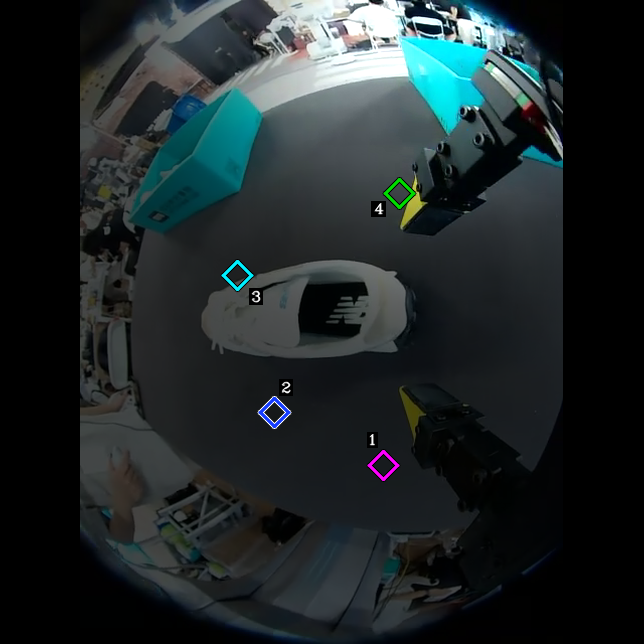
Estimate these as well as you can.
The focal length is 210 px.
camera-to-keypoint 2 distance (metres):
0.288
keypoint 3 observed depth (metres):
0.336
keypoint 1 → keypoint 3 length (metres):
0.373
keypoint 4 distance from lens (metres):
0.251
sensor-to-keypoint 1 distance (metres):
0.224
